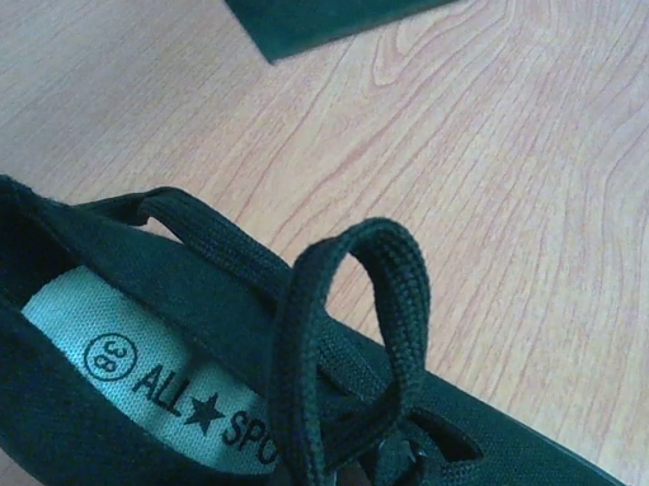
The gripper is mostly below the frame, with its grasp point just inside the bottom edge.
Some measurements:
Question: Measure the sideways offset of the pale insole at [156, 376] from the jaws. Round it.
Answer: left by 3 cm

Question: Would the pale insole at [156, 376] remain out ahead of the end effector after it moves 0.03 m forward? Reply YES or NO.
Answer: NO

